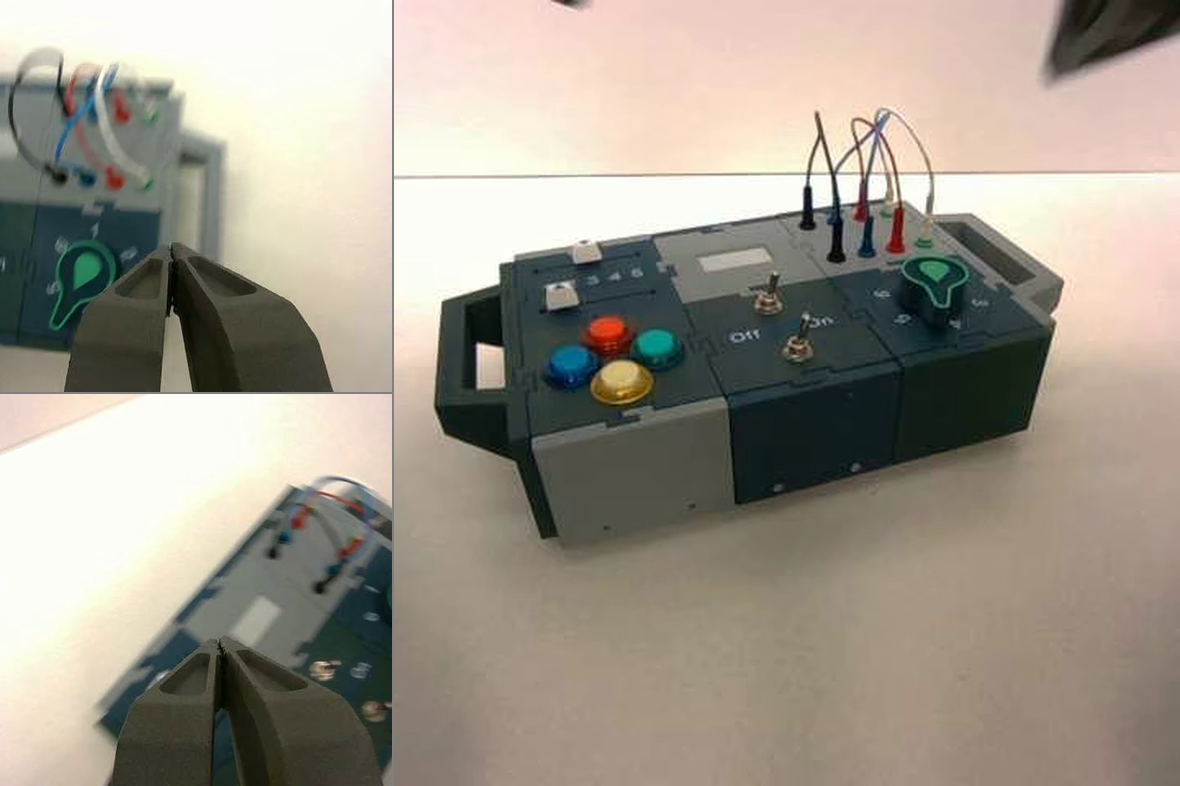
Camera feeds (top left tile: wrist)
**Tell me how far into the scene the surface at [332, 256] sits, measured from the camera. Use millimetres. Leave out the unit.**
308

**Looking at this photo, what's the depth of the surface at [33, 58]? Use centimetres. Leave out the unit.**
35.9

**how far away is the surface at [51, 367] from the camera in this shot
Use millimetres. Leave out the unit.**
284

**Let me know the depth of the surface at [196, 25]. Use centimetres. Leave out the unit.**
38.4

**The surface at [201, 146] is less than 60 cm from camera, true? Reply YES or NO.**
YES.

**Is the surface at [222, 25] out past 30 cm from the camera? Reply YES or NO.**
YES.

